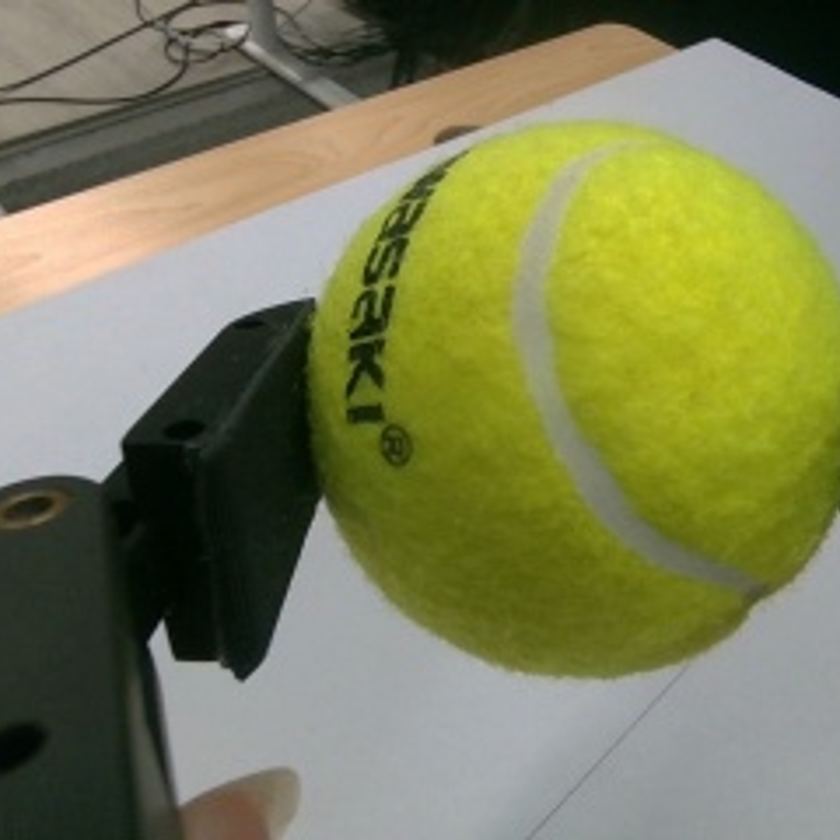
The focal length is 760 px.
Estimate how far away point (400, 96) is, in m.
0.54
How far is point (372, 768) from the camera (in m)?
0.22
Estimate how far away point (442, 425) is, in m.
0.08
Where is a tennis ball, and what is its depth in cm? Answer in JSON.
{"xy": [582, 372], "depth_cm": 7.4}
